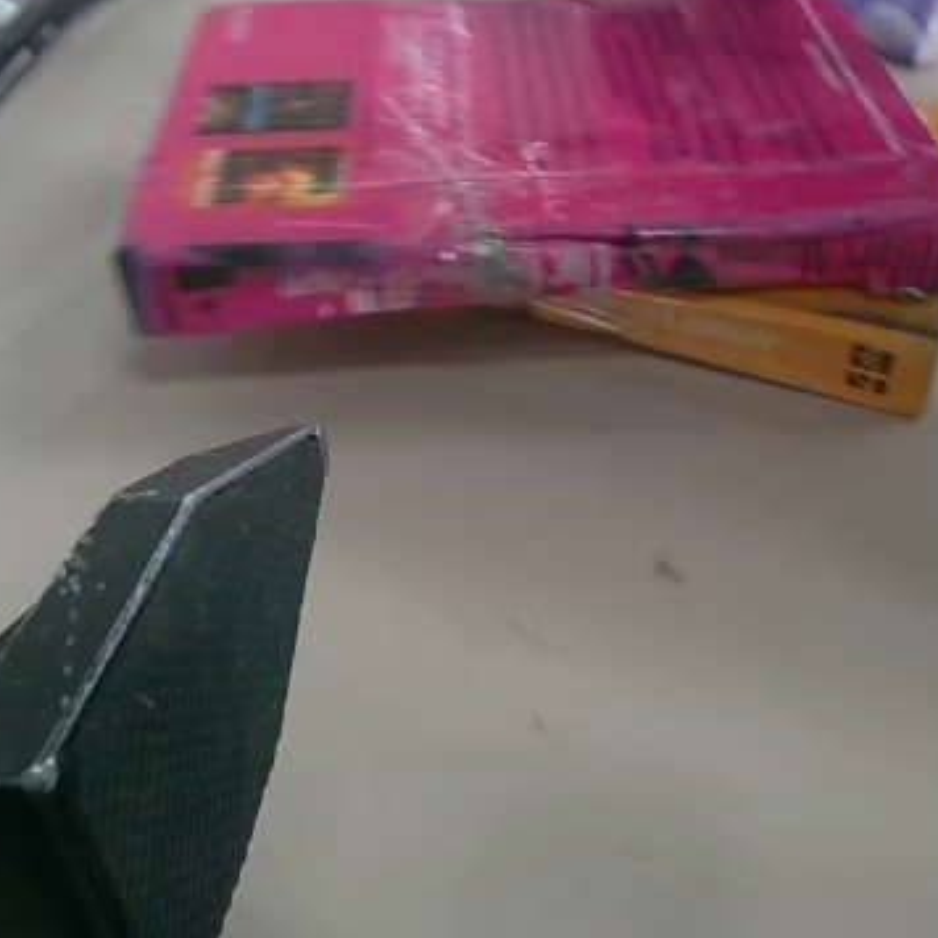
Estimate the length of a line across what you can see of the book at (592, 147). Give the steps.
Physical size ≈ 23.1 cm
Opposite edges: (138, 172), (927, 129)
Apparent size = √((927 - 138)² + (172 - 129)²) = 790 px
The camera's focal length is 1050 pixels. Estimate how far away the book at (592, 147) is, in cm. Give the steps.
Distance from the camera = focal length · physical size / apparent size = 1050 · 23.1 / 790 = 30.7 cm
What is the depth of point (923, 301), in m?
0.29
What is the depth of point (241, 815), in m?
0.08
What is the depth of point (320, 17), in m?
0.38
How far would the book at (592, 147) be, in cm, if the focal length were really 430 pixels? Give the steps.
Distance from the camera = focal length · physical size / apparent size = 430 · 23.1 / 790 = 12.6 cm
